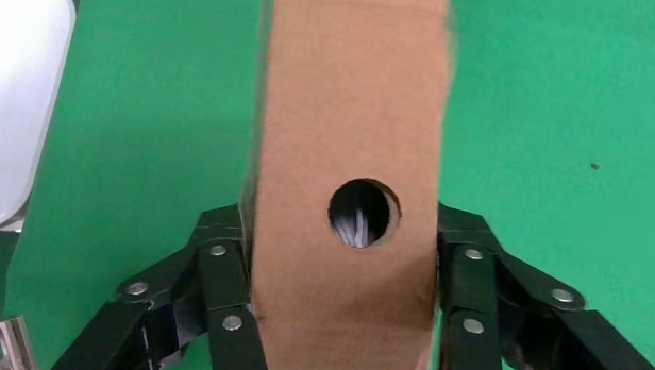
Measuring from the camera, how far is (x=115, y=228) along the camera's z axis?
0.348 m

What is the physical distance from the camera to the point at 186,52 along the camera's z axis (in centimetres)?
36.6

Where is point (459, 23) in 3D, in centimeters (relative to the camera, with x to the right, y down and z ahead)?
(10.8, -13.3, 38.3)

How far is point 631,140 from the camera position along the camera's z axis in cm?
37.6

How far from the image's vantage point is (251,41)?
0.368m

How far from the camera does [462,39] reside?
382 mm

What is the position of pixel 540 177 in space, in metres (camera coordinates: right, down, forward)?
(0.168, -0.006, 0.371)

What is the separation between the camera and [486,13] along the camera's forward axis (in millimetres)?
386

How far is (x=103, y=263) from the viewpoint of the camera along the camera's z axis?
0.345 m

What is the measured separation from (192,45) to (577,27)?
0.316 m

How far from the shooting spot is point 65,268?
34.1cm

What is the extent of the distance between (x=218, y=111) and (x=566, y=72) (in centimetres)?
28.3

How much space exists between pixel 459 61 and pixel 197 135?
0.721 ft

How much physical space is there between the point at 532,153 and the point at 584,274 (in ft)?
0.329
